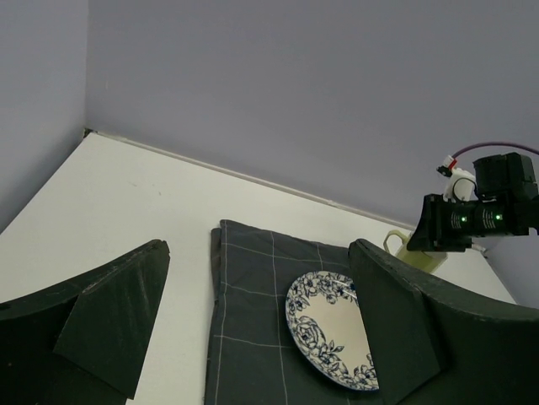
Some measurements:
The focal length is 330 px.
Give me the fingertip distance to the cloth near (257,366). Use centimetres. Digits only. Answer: 36.5
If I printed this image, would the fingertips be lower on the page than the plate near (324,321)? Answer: no
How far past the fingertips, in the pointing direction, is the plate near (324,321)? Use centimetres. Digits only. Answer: 11.7
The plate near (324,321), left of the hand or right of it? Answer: right
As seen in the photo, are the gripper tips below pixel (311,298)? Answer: no
